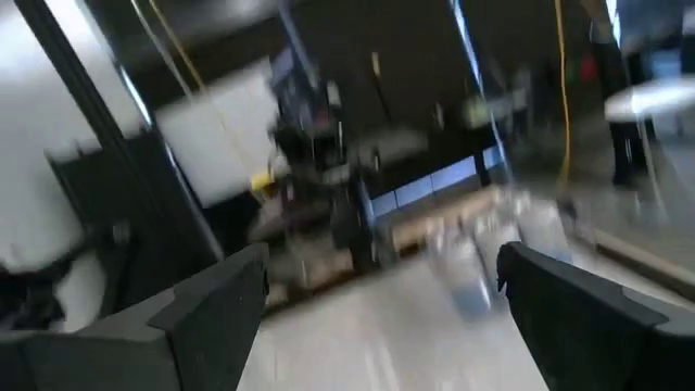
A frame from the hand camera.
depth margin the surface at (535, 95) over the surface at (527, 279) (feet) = 8.9
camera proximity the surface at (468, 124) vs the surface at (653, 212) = surface at (653, 212)
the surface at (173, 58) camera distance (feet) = 9.1
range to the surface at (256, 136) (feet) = 9.8
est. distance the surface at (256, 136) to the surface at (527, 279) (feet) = 10.1
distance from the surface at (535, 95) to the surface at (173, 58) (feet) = 9.5
